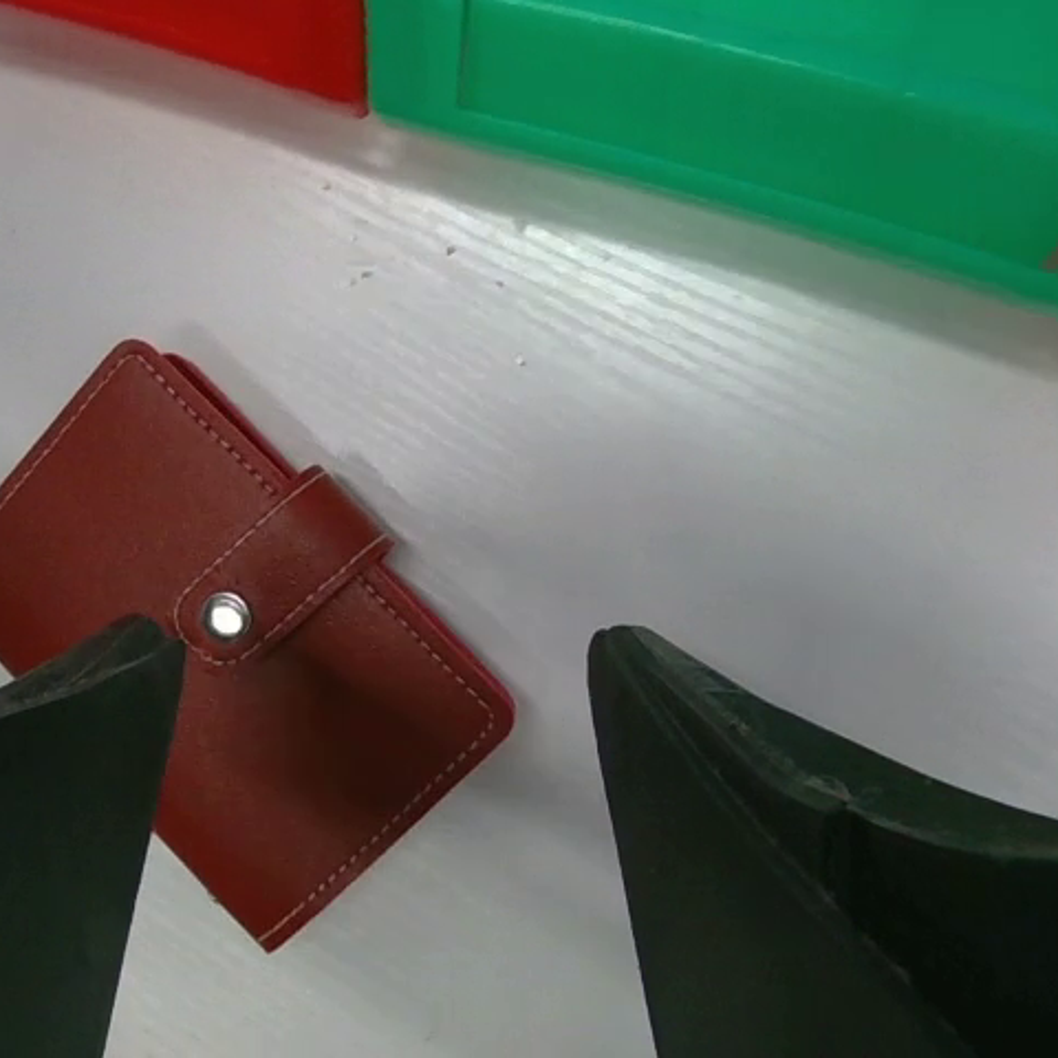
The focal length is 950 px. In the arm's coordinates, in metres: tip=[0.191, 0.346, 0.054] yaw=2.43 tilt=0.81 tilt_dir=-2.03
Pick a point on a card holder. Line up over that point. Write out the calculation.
Card holder: pixel (153, 516)
Going straight down, the gripper lands at: (419, 610)
Gap right in the picture ≈ -0.051 m
Gap up in the picture ≈ 0.016 m
Picture right, in the arm's axes = (cos(yaw), sin(yaw)) = (cos(2.43), sin(2.43)) = (-0.757, 0.653)
Picture up, in the arm's axes = (-sin(yaw), cos(yaw)) = (-0.653, -0.757)
Move = gap right · picture right + gap up · picture up = -0.051 · (-0.757, 0.653) + 0.016 · (-0.653, -0.757) = (0.028, -0.045) m
New position = tip + move = (0.191, 0.346) + (0.028, -0.045) = (0.219, 0.301) m
Distance to move = √(0.028² + (-0.045)²) = 0.053 m
Lined up already (within 0.02 m)? 0.053 ≥ 0.02, so no
